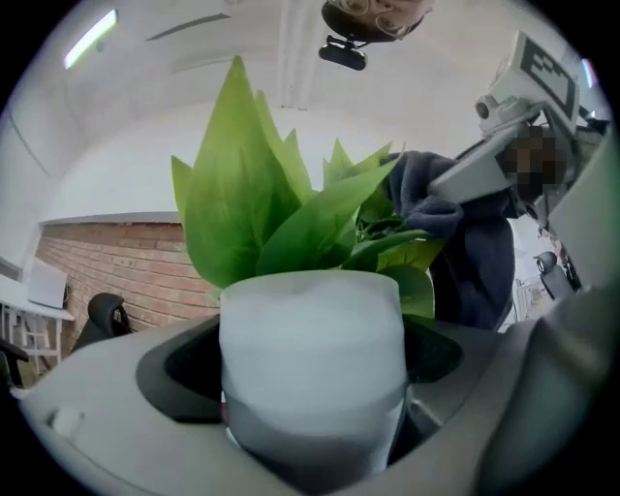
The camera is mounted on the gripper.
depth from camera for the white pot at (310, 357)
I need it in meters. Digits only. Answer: 0.052
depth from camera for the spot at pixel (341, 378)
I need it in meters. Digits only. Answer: 0.048
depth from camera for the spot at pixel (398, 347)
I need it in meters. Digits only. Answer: 0.064
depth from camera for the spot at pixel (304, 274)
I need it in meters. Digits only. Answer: 0.070
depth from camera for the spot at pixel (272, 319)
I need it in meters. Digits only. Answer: 0.060
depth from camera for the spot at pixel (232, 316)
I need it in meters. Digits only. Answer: 0.070
